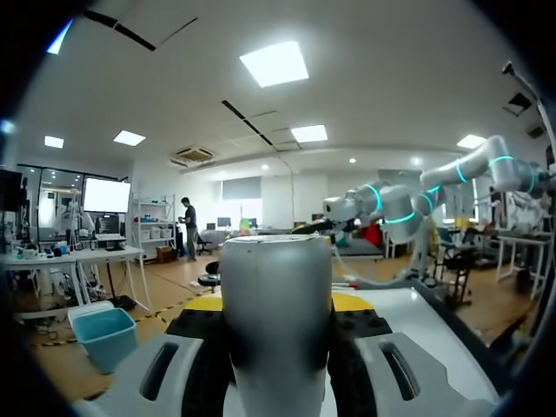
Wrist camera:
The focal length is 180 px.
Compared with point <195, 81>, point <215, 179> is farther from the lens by 3.96 m.
